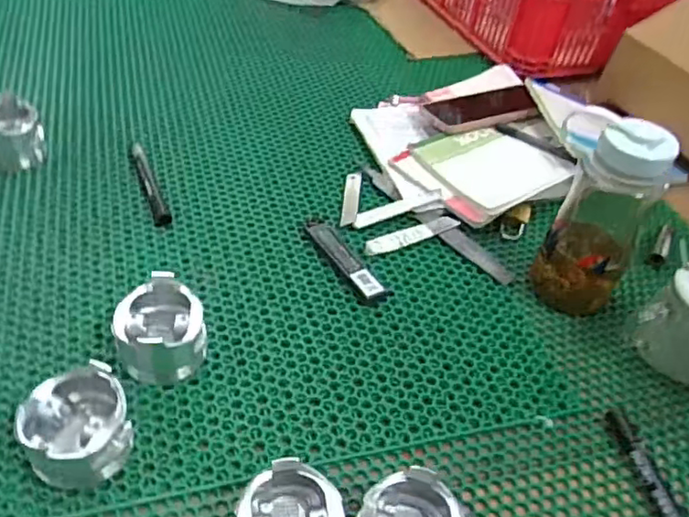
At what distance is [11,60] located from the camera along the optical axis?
34.23 inches

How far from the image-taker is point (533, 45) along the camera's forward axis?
2.964 ft

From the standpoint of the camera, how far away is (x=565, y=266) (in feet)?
1.901

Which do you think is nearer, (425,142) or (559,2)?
(425,142)

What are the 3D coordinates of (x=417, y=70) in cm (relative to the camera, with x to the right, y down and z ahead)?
(10.6, -27.3, 92.1)

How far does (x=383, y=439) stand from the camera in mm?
479

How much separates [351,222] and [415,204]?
0.075 meters

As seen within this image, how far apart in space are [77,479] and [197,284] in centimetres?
20.9

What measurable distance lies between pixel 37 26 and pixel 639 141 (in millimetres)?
869

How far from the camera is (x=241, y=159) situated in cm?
73.2

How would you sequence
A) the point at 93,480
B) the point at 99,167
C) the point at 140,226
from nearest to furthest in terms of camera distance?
the point at 93,480 < the point at 140,226 < the point at 99,167

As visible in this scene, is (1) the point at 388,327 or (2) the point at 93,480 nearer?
(2) the point at 93,480

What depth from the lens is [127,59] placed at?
35.43 inches

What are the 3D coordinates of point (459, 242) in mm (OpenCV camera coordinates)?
(120, -16, 648)

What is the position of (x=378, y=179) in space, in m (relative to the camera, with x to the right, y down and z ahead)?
(0.038, -0.089, 0.713)

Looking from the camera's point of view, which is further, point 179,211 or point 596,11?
point 596,11

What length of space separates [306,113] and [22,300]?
43.3 cm

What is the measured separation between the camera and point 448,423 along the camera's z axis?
49.7cm

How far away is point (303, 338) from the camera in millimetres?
544

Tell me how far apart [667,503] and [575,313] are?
0.195 metres

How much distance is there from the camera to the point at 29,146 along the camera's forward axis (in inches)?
26.64

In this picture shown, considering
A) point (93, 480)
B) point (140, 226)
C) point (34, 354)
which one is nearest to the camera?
point (93, 480)

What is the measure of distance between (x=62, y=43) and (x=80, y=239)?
45.4 centimetres
